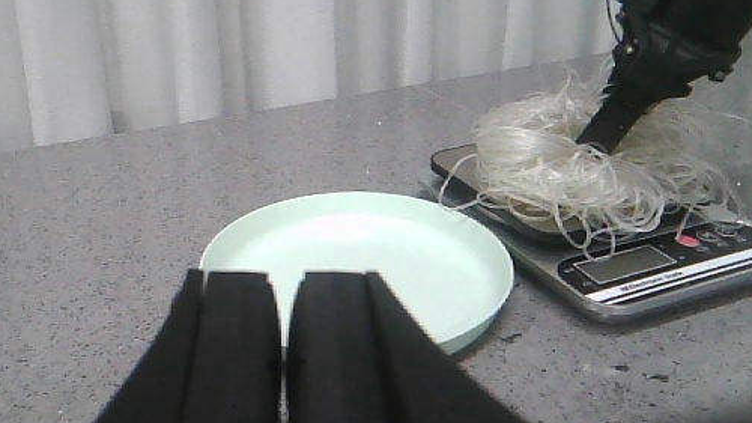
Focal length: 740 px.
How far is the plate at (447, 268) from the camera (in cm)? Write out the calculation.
Real size ≈ 18.2 cm
Edges: (200, 264), (511, 275)
Size in pixels = √((511 - 200)² + (275 - 264)²) = 311 px
Distance = focal length × real size / size in pixels = 740 × 18.2 / 311 = 43.3 cm
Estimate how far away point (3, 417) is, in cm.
36.0
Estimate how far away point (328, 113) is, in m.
0.761
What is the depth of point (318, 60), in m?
0.793
